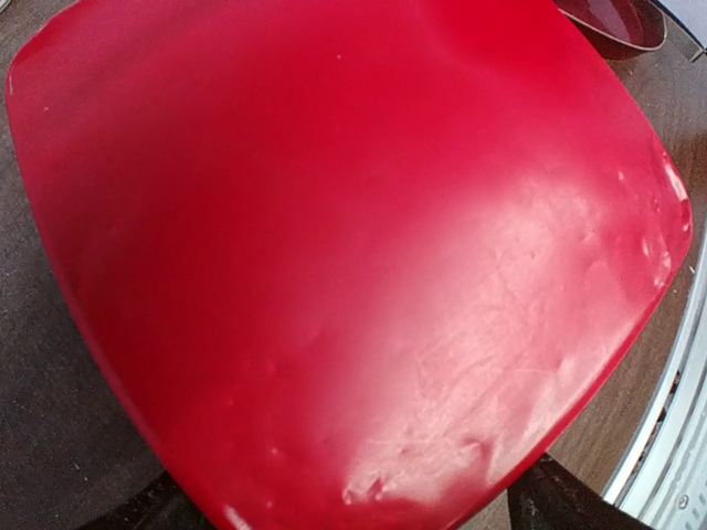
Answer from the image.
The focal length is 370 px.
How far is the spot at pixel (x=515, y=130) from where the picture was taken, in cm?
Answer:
8.6 cm
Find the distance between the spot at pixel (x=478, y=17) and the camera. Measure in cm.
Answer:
9.3 cm
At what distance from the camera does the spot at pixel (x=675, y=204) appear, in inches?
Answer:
3.7 in
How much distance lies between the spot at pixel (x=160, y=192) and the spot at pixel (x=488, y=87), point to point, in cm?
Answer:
8.5 cm
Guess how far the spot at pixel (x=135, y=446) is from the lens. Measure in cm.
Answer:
11.0 cm
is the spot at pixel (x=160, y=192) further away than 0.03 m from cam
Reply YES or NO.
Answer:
YES
